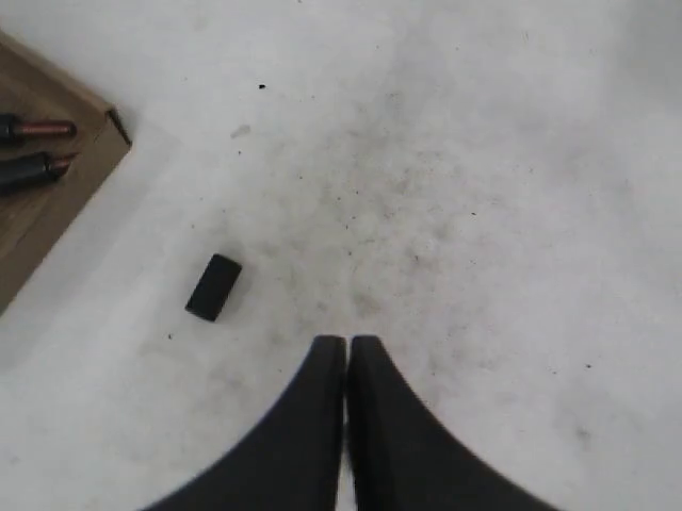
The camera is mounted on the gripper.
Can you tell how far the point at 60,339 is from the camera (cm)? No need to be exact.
29cm or so.
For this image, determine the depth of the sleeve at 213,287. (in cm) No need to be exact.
Around 29cm.
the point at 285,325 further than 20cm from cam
Yes
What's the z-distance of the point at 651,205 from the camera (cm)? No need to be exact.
About 33cm from the camera.
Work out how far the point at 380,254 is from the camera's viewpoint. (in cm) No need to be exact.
Depth: 31cm.
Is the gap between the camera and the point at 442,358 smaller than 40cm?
Yes
